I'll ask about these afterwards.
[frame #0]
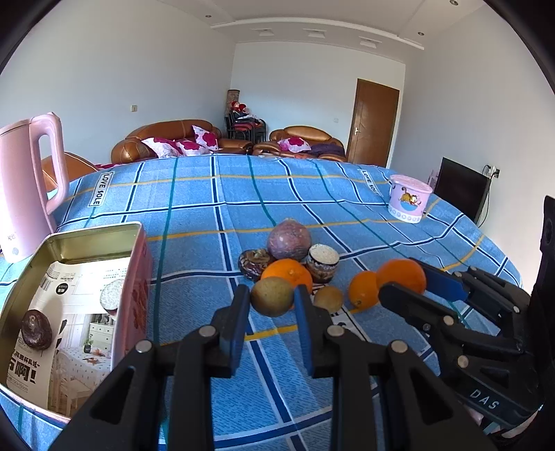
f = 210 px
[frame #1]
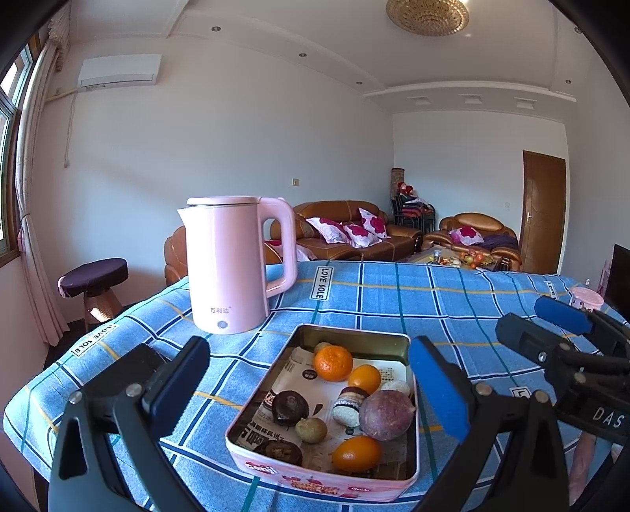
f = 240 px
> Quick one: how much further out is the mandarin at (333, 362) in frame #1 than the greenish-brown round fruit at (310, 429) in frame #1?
8cm
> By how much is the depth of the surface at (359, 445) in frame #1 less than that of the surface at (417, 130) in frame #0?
250cm
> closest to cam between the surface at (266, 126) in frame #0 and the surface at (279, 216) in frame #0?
The surface at (279, 216) in frame #0
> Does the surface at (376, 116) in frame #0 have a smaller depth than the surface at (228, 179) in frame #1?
Nope
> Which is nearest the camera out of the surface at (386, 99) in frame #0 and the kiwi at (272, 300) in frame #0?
The kiwi at (272, 300) in frame #0
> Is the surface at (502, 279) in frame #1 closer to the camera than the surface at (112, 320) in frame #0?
Nope
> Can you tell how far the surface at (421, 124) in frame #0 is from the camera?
253cm
